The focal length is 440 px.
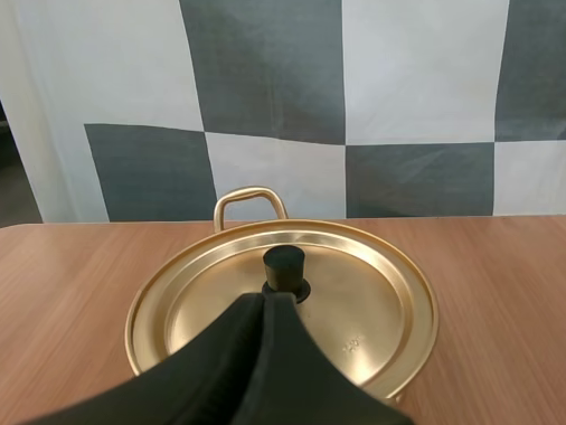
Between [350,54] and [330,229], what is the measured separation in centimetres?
20.8

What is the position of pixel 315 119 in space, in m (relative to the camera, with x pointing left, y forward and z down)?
(-0.034, 0.446, -0.096)

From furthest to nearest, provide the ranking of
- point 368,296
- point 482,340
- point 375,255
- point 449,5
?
point 449,5 → point 482,340 → point 375,255 → point 368,296

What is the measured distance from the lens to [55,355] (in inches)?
12.80

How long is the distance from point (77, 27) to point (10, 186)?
230.3cm

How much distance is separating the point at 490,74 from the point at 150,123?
370 mm

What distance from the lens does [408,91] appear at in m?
0.427

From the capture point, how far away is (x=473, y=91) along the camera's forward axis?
1.382 feet

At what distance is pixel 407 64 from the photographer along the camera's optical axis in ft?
1.374

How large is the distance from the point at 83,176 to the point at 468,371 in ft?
1.634

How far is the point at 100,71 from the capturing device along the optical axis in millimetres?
487

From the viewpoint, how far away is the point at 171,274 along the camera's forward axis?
27.1 centimetres

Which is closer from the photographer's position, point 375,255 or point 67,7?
point 375,255

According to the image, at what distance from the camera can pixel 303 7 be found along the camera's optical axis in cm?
41.3

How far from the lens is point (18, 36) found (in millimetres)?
489

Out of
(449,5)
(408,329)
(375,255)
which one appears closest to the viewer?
(408,329)

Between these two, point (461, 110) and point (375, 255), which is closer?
point (375, 255)

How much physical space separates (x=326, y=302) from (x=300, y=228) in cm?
7.1

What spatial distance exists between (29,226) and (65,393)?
26.4 centimetres

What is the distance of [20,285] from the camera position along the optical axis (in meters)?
0.402

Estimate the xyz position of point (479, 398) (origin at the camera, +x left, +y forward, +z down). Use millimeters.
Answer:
(-121, 262, 115)

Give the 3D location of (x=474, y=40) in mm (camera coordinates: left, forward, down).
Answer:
(-187, 405, -167)

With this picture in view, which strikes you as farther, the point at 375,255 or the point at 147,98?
the point at 147,98
